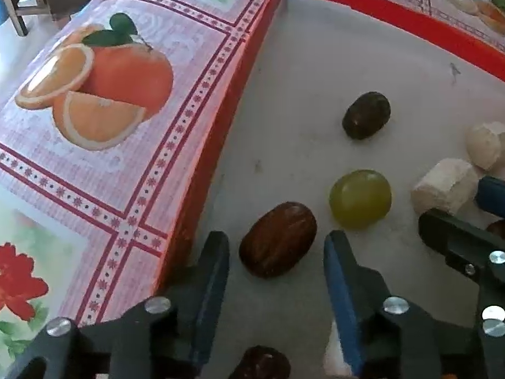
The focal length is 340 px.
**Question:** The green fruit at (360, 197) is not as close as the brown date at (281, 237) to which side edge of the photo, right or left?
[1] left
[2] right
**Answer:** 1

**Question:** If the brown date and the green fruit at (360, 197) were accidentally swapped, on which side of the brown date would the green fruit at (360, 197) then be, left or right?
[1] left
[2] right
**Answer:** 1

